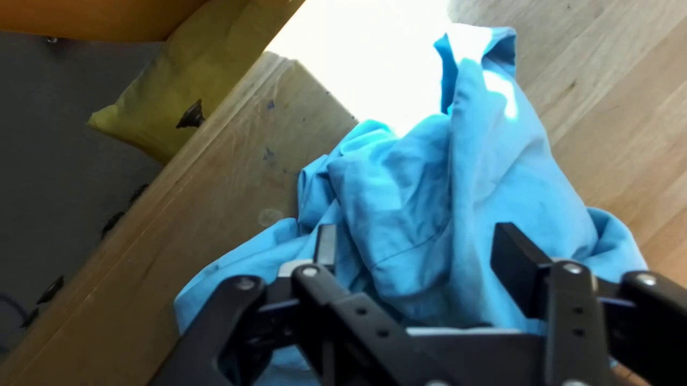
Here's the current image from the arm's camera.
Which is more close to camera, the surface at (506,306) or the surface at (150,318)? surface at (506,306)
i need the depth for the surface at (11,157)
Measure in centimetres. Just the number. 94.4
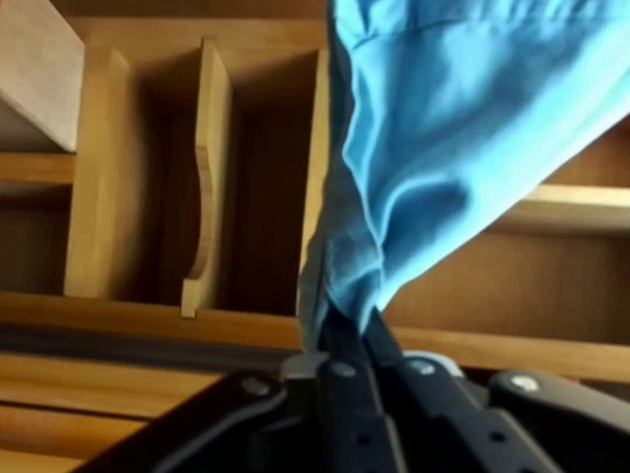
Which is more close to camera, the surface at (281,428) or the surface at (369,293)? surface at (281,428)
i need the depth for the surface at (20,176)
Measure in centimetres. Just the number. 36.8
